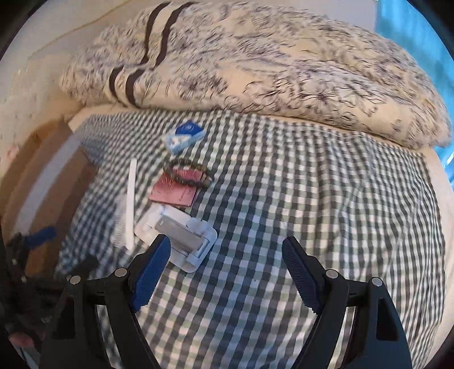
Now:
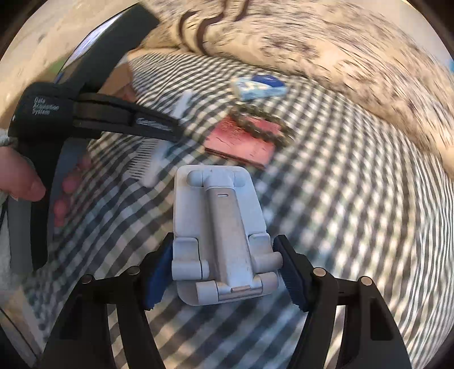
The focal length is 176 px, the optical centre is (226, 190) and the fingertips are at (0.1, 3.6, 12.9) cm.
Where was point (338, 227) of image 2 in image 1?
[257, 231]
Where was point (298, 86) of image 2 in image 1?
[215, 123]
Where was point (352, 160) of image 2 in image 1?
[263, 176]
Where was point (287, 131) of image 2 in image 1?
[206, 173]
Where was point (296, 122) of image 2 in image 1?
[214, 159]
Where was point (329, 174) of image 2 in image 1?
[244, 196]
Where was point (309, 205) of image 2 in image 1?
[231, 224]
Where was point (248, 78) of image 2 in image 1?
[174, 131]
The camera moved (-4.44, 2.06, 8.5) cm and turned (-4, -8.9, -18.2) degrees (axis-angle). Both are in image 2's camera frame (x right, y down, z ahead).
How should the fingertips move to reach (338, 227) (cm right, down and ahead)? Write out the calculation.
Same point in image 1: (257, 231)
Lens distortion: too large to triangulate
Estimated depth ≈ 13.0 cm
Right of the camera ≈ 10.0 cm
Down from the camera ≈ 3.3 cm
From the fingertips = (right, down, depth) - fingertips = (10.0, 3.3, 13.0) - (0.1, 3.6, 12.9) = (9.9, -0.3, 0.1) cm
If I closed now, would that point be between the fingertips? no
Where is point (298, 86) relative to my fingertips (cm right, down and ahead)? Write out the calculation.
Same point in image 1: (215, 123)
Lens distortion: too large to triangulate
Estimated depth ≈ 23.7 cm
Right of the camera ≈ 12.0 cm
Down from the camera ≈ -17.2 cm
From the fingertips = (right, down, depth) - fingertips = (12.0, -17.2, 23.7) - (0.1, 3.6, 12.9) = (11.9, -20.8, 10.8) cm
If I closed now, would that point be between the fingertips? no
